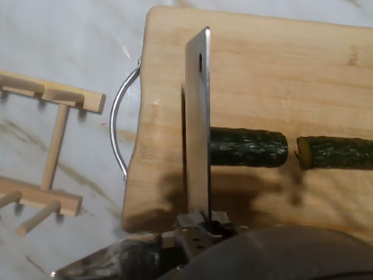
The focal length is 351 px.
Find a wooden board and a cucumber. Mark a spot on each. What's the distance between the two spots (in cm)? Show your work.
Wooden board: pixel (324, 85), depth ~ 34.7 cm
Cucumber: pixel (341, 153), depth ~ 32.3 cm
Offset in the image plane ~ 6.6 cm
Depth offset = 34.7 - 32.3 = 2.4 cm
Straight-line distance = sqrt(offset in the image plane**2 + depth offset**2) = sqrt(6.6**2 + 2.4**2) = 7.0 cm
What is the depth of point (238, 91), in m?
0.351
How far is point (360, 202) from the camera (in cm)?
35.3
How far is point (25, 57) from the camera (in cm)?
38.0
